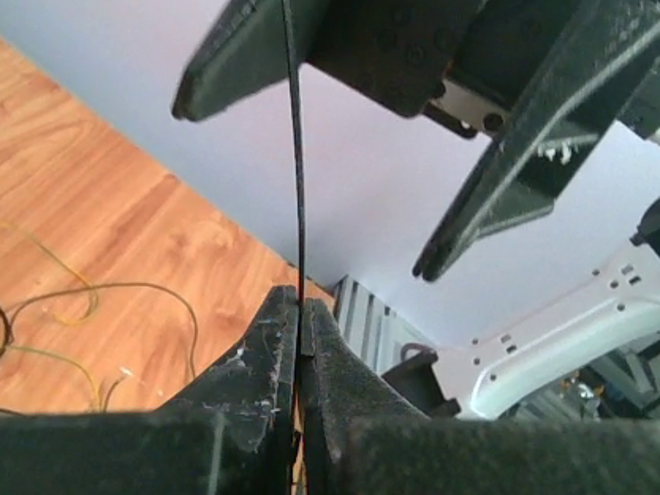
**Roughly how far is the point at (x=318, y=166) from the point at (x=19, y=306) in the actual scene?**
41.4 cm.

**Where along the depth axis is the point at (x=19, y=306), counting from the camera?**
47.0 cm.

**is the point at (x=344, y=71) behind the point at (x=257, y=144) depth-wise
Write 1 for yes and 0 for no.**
0

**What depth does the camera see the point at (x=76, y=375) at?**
46.6 cm.

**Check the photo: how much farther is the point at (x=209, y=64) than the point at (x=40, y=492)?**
9.5 cm.

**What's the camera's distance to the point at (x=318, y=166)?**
78.3 cm.

